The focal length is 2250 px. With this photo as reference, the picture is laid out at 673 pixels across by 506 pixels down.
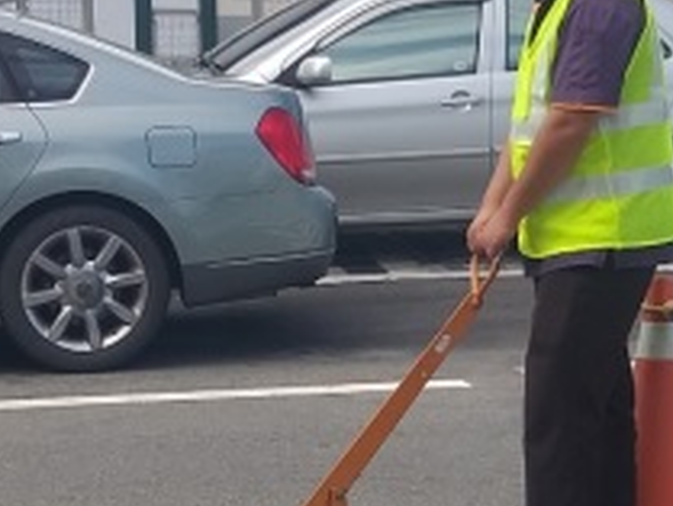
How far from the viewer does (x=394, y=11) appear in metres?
12.2

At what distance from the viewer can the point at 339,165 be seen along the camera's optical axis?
12.0 meters

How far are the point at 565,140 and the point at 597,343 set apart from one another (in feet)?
1.78

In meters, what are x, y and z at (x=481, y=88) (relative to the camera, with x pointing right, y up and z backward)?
(0.78, 0.89, -12.12)

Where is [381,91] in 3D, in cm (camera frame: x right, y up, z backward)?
(24, 86, -1206)

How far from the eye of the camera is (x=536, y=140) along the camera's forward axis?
5643 mm

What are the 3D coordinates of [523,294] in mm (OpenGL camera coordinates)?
(961, -215, -11521)

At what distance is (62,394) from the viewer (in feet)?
29.4

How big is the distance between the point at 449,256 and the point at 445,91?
4.24 feet

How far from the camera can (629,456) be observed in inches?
234

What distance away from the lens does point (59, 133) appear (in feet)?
30.4

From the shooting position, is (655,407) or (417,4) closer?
(655,407)

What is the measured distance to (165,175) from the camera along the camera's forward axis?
9.34 m

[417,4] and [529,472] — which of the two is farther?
[417,4]

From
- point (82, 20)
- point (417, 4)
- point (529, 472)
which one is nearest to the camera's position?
point (529, 472)

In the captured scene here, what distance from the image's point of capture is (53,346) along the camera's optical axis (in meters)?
9.35

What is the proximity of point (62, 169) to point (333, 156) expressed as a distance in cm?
296

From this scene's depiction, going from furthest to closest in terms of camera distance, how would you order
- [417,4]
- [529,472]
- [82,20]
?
[82,20]
[417,4]
[529,472]

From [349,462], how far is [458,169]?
255 inches

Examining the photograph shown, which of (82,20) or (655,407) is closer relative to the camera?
(655,407)

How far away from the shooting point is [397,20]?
12207 mm

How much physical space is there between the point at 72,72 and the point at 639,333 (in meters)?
3.95

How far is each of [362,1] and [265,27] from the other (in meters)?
0.83
